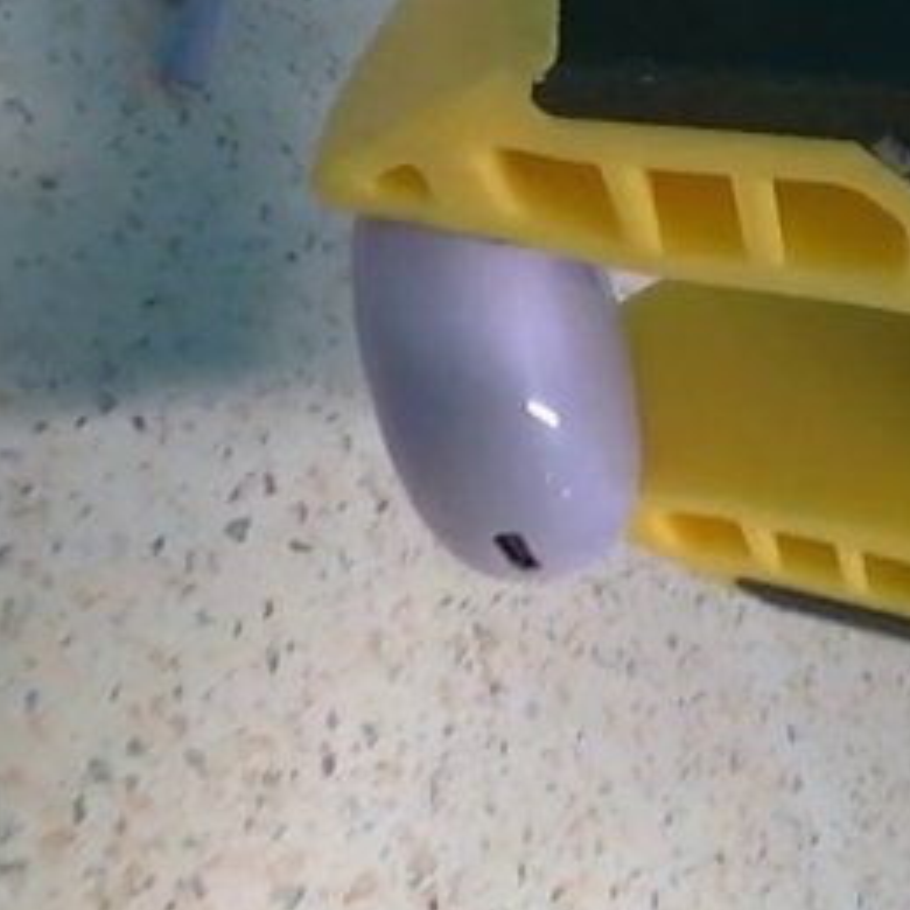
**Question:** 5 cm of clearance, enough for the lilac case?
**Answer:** yes

